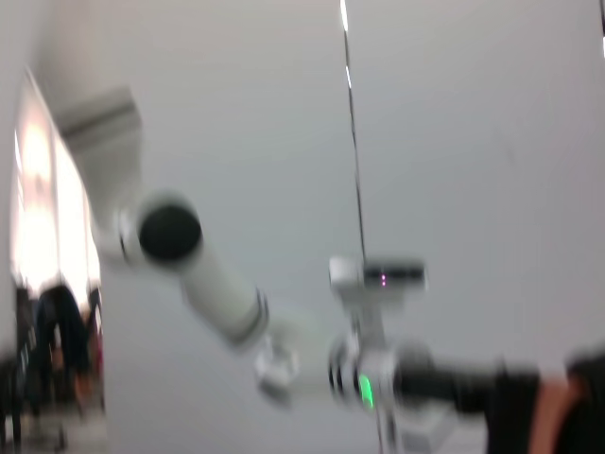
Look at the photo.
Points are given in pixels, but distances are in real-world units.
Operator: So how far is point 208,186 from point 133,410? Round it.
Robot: From point 208,186 to point 133,410 it is 13 inches.
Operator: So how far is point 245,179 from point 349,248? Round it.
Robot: From point 245,179 to point 349,248 it is 7 inches.
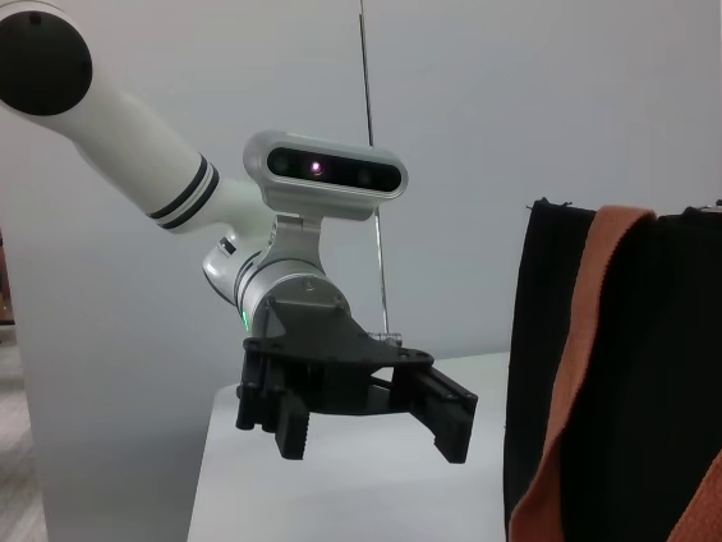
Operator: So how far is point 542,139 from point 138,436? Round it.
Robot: From point 542,139 to point 138,436 it is 22 inches.
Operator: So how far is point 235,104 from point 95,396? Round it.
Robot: From point 235,104 to point 95,396 it is 14 inches.
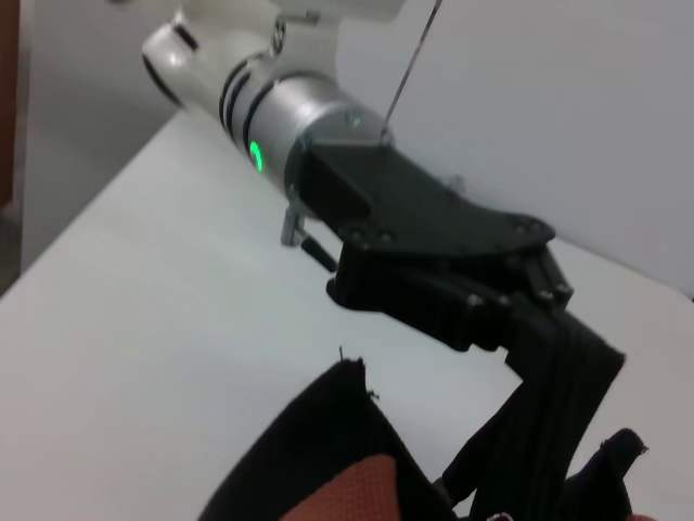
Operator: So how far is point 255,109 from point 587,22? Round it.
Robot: From point 255,109 to point 587,22 it is 18 inches.
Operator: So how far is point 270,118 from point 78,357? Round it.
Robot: From point 270,118 to point 78,357 it is 9 inches.
